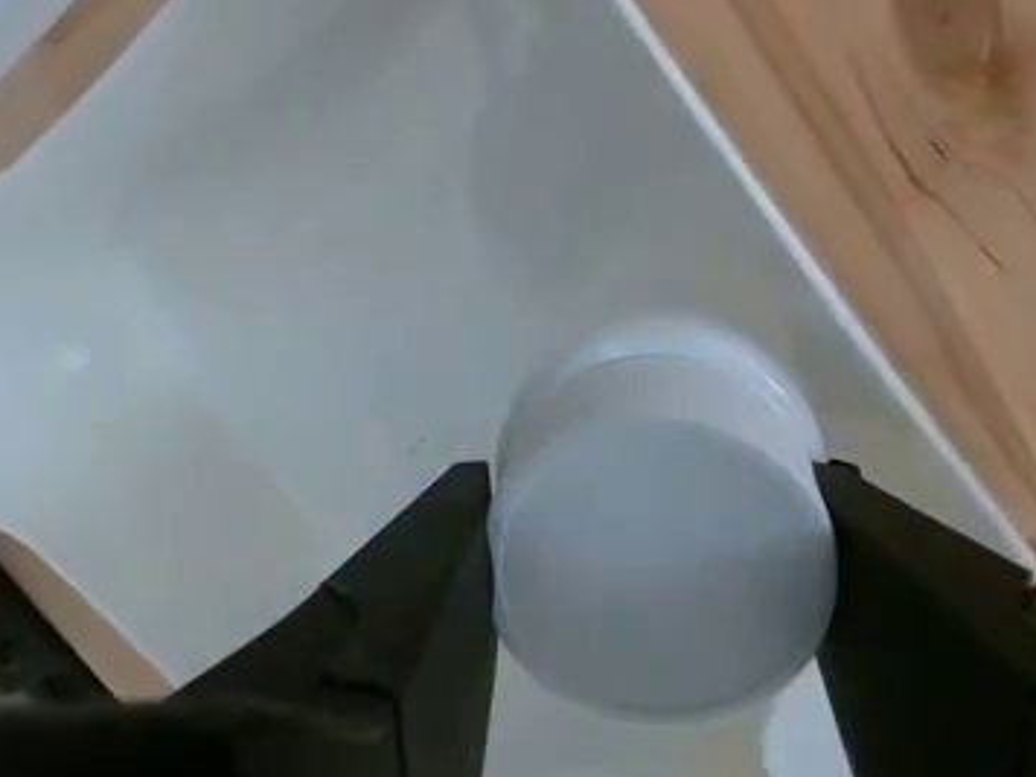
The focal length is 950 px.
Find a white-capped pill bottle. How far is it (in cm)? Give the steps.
Position in the image: (664, 542)
Edges: (647, 328), (675, 717)
Size in pixels = sqrt((675 - 647)^2 + (717 - 328)^2) = 390 px
Actual size ≈ 4.1 cm
Depth = focal length * actual size / size in pixels = 950 * 4.1 / 390 = 10.0 cm
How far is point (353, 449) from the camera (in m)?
0.205
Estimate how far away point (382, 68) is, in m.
0.177
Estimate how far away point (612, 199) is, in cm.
18.0
